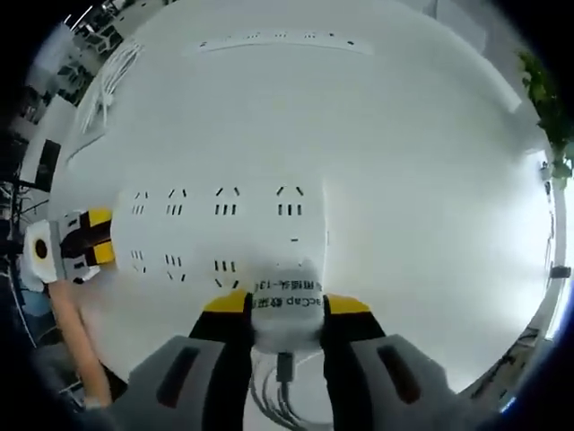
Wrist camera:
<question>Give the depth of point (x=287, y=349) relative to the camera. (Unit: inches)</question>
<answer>3.4in</answer>
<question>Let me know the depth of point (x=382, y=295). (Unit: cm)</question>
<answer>14.5cm</answer>
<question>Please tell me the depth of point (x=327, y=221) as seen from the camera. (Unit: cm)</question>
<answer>15.2cm</answer>
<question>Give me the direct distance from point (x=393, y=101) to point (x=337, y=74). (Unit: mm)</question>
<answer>72mm</answer>
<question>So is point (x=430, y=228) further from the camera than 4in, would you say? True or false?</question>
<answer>True</answer>
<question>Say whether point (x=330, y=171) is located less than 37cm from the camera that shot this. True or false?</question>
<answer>True</answer>
